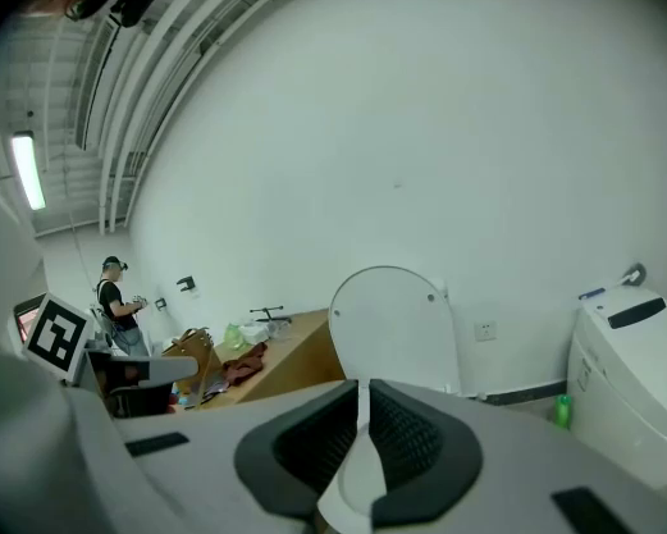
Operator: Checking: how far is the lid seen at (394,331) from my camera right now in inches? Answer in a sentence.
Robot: The camera is separated from the lid seen at (394,331) by 19.3 in.
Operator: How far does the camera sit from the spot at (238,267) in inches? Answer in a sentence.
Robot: The estimated depth of the spot at (238,267) from the camera is 44.1 in.
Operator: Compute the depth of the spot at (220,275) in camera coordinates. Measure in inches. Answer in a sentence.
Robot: The spot at (220,275) sits 48.8 in from the camera.
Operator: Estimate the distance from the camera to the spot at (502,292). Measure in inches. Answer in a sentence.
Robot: Along the camera's viewing axis, the spot at (502,292) is 20.8 in out.
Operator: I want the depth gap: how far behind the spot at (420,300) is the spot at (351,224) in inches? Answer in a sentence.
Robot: Relative to the camera, the spot at (351,224) is deeper than the spot at (420,300) by 11.6 in.
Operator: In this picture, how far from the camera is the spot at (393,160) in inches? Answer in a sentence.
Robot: From where the picture was taken, the spot at (393,160) is about 24.5 in away.
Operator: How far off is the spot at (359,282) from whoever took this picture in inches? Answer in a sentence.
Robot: In this image, the depth of the spot at (359,282) is roughly 20.8 in.
